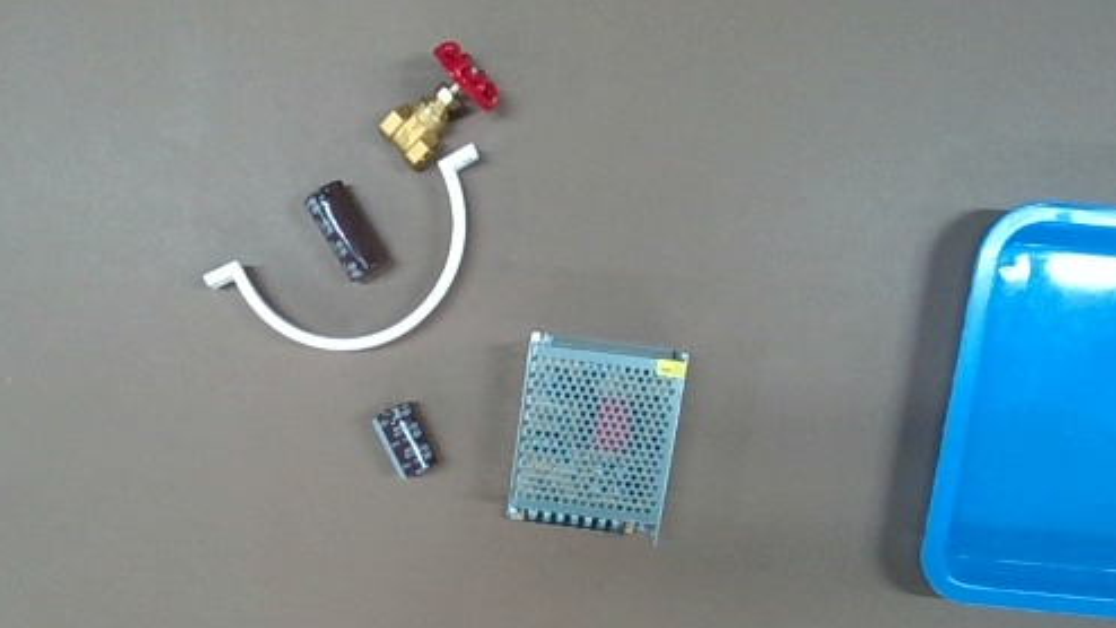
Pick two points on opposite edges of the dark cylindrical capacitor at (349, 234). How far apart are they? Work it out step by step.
Actual size ≈ 6.3 cm
Edge pixels: (321, 187), (372, 272)
Apparent size = sqrt((372 - 321)^2 + (272 - 187)^2) = 99 px
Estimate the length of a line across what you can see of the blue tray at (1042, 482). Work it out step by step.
Actual size ≈ 26.5 cm
Edge pixels: (1035, 204), (1035, 608)
Apparent size = 608 - 204 = 404 px
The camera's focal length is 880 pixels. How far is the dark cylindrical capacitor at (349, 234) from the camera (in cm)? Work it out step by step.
Depth = focal length * actual size / apparent size = 880 * 6.3 / 99 = 56.0 cm
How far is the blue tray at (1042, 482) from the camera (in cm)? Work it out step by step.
Depth = focal length * actual size / apparent size = 880 * 26.5 / 404 = 57.7 cm
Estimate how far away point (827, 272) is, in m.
0.582
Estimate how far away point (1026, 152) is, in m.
0.563
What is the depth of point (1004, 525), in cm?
60.4
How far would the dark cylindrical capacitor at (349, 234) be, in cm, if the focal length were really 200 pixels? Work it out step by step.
Depth = focal length * actual size / apparent size = 200 * 6.3 / 99 = 12.7 cm
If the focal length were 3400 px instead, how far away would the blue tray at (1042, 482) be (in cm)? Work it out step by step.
Depth = focal length * actual size / apparent size = 3400 * 26.5 / 404 = 223.0 cm
